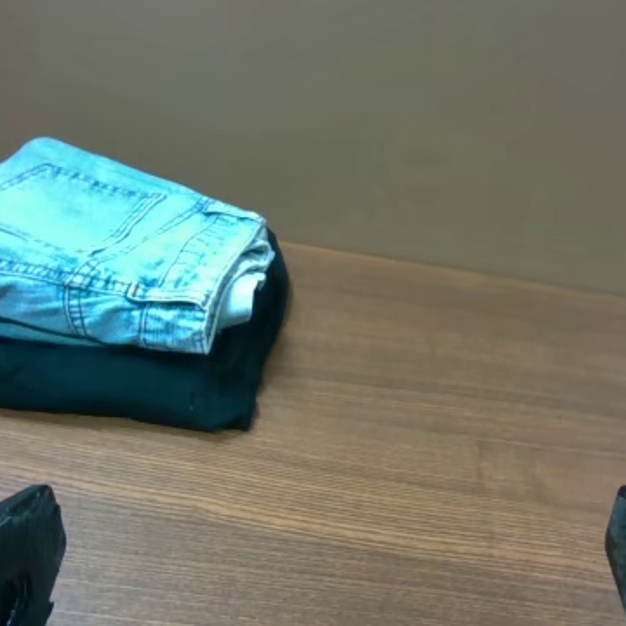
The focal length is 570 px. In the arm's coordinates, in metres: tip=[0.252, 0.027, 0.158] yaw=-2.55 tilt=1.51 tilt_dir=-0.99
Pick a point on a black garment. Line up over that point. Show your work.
Black garment: pixel (178, 390)
Going straight down, the gripper lands: below the image
Error right in the image ≈ -0.078 m
Error up in the image ≈ 0.210 m
Image right, in the arm's axes = (cos(yaw), sin(yaw)) = (cos(-2.55), sin(-2.55)) = (-0.830, -0.558)
Image up, in the arm's axes = (-sin(yaw), cos(yaw)) = (0.558, -0.830)
Move = error right × image right + error up × image up = -0.078 × (-0.830, -0.558) + 0.210 × (0.558, -0.830) = (0.182, -0.131) m
New position = tip + move = (0.252, 0.027) + (0.182, -0.131) = (0.434, -0.104) m
Length of the move = √(0.182² + (-0.131)²) = 0.224 m
Lined up already (within 0.02 m)? 0.224 ≥ 0.02, so no
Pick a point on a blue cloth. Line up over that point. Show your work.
Blue cloth: pixel (66, 251)
Going straight down, the gripper lands: below the image
Error right in the image ≈ -0.168 m
Error up in the image ≈ 0.278 m
Image right, in the arm's axes = (cos(yaw), sin(yaw)) = (cos(-2.55), sin(-2.55)) = (-0.830, -0.558)
Image up, in the arm's axes = (-sin(yaw), cos(yaw)) = (0.558, -0.830)
Move = error right × image right + error up × image up = -0.168 × (-0.830, -0.558) + 0.278 × (0.558, -0.830) = (0.295, -0.137) m
New position = tip + move = (0.252, 0.027) + (0.295, -0.137) = (0.547, -0.110) m
Length of the move = √(0.295² + (-0.137)²) = 0.325 m
Lined up already (within 0.02 m)? 0.325 ≥ 0.02, so no
